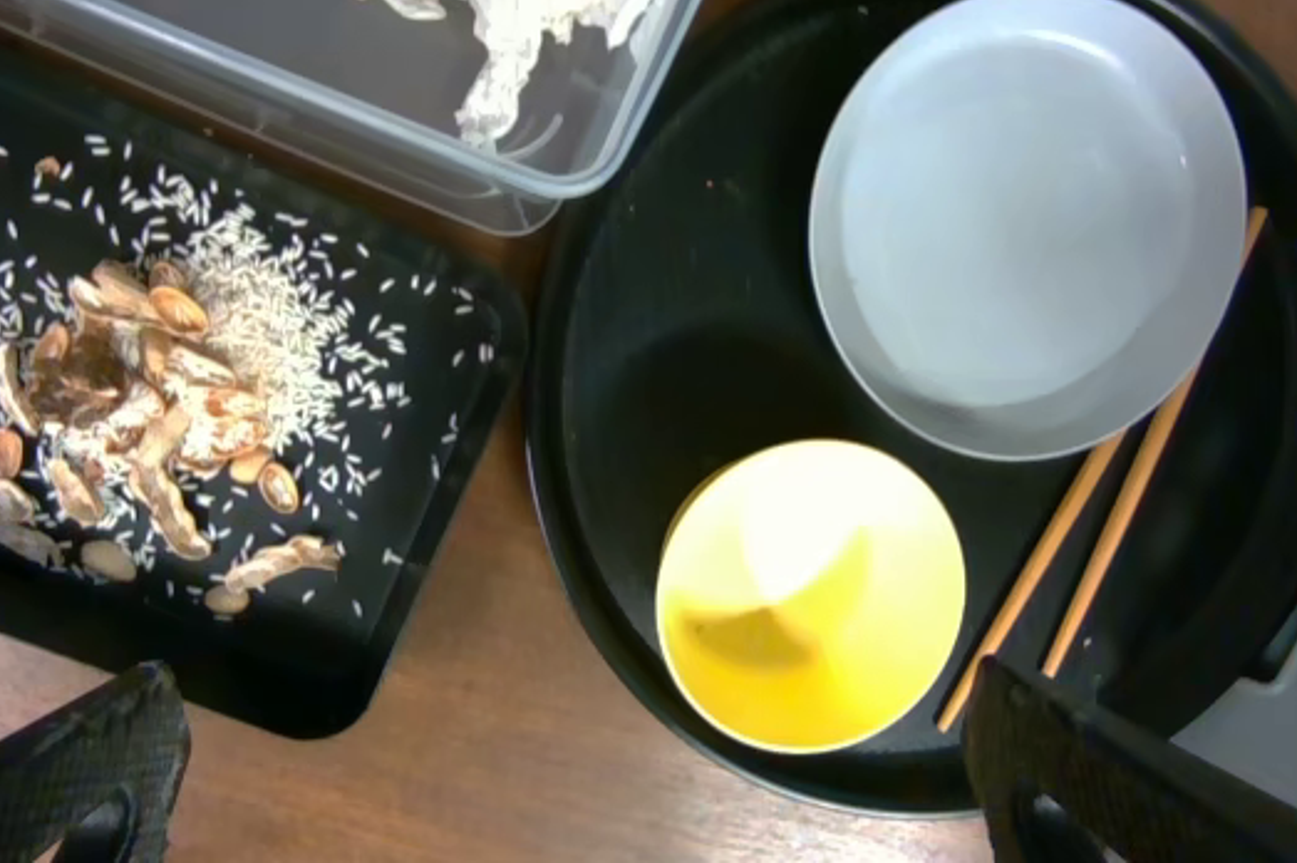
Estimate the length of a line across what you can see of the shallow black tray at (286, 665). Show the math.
Real size ≈ 19.5 cm
Edges: (21, 635), (204, 139)
Size in pixels = √((204 − 21)² + (635 − 139)²) = 529 px
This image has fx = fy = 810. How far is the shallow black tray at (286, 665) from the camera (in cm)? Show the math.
Depth = focal length × real size ÷ size in pixels = 810 × 19.5 ÷ 529 = 29.9 cm
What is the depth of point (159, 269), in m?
0.301
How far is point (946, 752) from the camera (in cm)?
36.3
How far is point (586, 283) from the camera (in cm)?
32.5
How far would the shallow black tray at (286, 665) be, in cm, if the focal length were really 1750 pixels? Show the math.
Depth = focal length × real size ÷ size in pixels = 1750 × 19.5 ÷ 529 = 64.5 cm
